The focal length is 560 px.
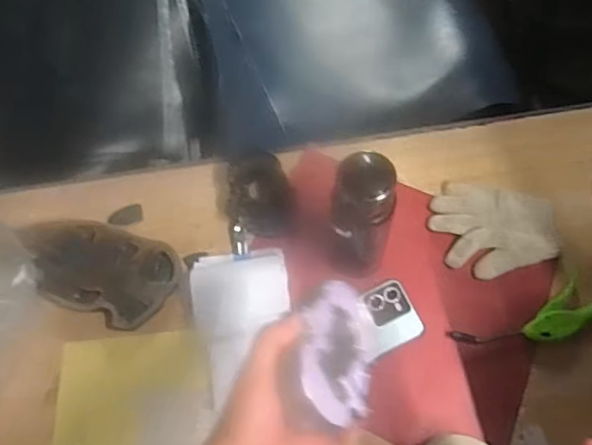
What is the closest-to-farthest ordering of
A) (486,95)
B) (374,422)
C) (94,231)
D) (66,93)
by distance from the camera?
(374,422) → (94,231) → (486,95) → (66,93)

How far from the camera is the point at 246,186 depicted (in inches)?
32.00

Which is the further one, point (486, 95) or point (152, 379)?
point (486, 95)

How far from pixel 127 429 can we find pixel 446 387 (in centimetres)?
39.5

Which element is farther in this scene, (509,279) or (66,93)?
(66,93)

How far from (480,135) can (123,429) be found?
646 mm

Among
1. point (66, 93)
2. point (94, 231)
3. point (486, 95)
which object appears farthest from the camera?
point (66, 93)

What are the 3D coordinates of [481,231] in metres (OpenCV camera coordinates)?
(0.264, 0.013, 0.765)

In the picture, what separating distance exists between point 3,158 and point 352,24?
2.746 feet

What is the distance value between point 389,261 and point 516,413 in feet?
0.80

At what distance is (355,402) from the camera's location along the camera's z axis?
16.51 inches

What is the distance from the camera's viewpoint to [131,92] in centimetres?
130.2

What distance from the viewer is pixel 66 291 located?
0.77 m

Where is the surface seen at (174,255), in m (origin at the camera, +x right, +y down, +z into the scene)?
(-0.159, 0.042, 0.777)

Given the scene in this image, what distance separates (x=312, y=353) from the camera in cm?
39.9

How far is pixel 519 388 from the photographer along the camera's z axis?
0.67 metres

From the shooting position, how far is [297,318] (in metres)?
0.41

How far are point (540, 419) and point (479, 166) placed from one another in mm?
363

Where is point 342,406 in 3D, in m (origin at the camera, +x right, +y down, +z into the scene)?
(0.035, 0.130, 0.405)

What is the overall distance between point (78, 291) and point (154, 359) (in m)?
0.13

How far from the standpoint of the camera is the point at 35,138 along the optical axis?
1.32m

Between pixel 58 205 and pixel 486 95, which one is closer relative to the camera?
pixel 58 205

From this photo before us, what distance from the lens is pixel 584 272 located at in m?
0.75
